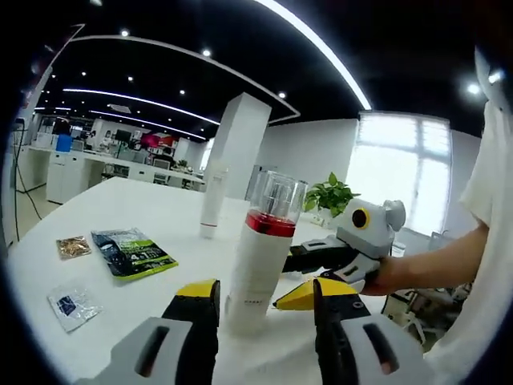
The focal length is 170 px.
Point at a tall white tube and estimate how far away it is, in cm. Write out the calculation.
Pixel: (278, 196)
Endpoints: (238, 247), (284, 262)
Span in pixels = √((284 − 238)² + (262 − 247)²) = 48 px
Real span ≈ 4.0 cm
Depth = focal length × real span / span in pixels = 170 × 4.0 / 48 = 14.2 cm
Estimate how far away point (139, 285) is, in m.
0.145
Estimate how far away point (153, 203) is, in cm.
49.4
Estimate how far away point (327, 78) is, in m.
1.895
